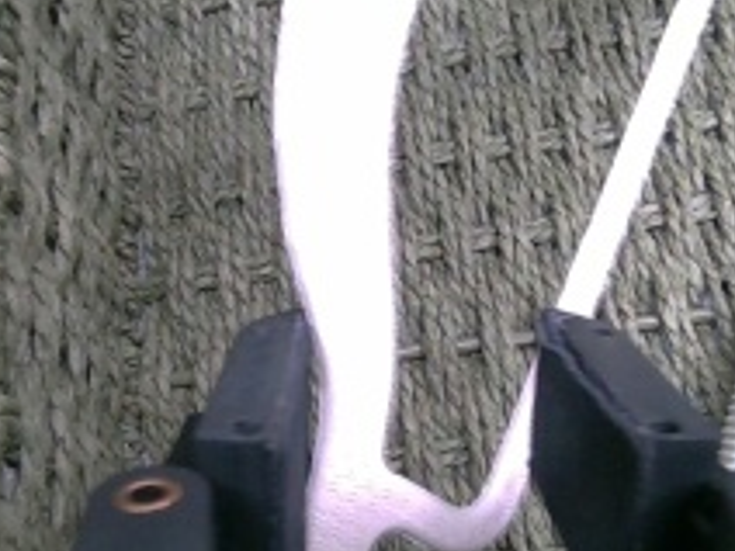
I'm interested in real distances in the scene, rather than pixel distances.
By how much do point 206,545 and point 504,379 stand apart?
0.376 feet

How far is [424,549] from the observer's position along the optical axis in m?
0.153

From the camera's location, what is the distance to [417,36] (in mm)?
193

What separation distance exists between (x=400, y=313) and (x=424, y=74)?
61 mm

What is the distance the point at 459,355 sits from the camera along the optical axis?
0.550 feet

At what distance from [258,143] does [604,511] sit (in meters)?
0.131

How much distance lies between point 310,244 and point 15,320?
0.161 feet

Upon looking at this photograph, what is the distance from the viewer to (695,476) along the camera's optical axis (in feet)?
0.233

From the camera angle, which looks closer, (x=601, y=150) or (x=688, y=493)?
(x=688, y=493)

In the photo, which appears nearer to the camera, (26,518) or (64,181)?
(26,518)

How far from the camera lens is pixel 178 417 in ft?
0.534

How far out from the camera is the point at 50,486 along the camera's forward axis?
4.53 inches

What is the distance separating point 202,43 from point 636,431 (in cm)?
15.7

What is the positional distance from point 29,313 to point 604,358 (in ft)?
0.277

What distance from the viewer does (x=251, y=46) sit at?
19.3cm

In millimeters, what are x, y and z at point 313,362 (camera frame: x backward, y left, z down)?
(-95, 7, 11)

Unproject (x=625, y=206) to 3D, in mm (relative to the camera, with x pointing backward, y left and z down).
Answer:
(-179, -60, -16)

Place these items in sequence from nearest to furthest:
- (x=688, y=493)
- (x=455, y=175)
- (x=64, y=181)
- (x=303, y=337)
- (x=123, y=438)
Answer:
1. (x=688, y=493)
2. (x=303, y=337)
3. (x=64, y=181)
4. (x=123, y=438)
5. (x=455, y=175)

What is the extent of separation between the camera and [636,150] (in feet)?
0.602

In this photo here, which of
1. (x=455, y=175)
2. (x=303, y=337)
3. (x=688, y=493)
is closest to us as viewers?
(x=688, y=493)

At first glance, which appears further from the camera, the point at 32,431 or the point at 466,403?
the point at 466,403

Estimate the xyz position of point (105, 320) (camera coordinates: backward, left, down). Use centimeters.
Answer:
(-15.5, 5.5, 0.9)

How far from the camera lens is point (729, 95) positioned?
0.189 metres
